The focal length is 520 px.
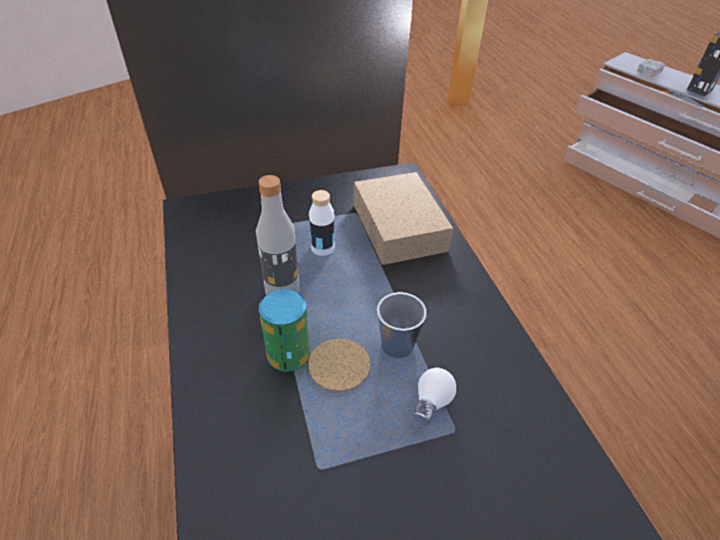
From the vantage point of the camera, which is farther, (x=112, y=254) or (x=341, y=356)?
(x=112, y=254)

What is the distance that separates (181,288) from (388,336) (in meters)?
0.388

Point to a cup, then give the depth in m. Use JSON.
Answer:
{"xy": [400, 317], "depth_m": 0.823}

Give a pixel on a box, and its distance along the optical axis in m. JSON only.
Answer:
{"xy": [401, 218], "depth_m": 0.964}

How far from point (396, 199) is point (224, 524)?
628mm

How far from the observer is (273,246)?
0.795m

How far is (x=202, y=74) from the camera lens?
1061 millimetres

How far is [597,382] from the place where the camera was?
1525mm

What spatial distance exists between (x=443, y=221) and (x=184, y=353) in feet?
1.662

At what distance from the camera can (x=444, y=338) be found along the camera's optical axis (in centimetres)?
84.4

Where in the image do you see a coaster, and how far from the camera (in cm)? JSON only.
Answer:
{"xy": [339, 365], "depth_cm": 79.5}

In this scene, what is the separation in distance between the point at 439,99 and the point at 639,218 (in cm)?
121.7

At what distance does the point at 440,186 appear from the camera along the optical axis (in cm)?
220.1

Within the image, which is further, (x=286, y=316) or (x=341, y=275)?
(x=341, y=275)

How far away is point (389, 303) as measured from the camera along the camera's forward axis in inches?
31.50

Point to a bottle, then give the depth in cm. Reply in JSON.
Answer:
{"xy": [276, 239], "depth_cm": 78.8}

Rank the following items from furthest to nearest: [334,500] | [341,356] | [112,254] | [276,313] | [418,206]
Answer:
1. [112,254]
2. [418,206]
3. [341,356]
4. [276,313]
5. [334,500]

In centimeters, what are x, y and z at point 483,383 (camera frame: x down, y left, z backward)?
(17.2, -18.9, -78.5)

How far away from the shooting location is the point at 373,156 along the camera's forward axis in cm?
132.5

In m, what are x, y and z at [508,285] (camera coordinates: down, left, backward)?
(0.054, -0.520, -1.797)

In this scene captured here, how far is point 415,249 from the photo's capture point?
0.959 metres
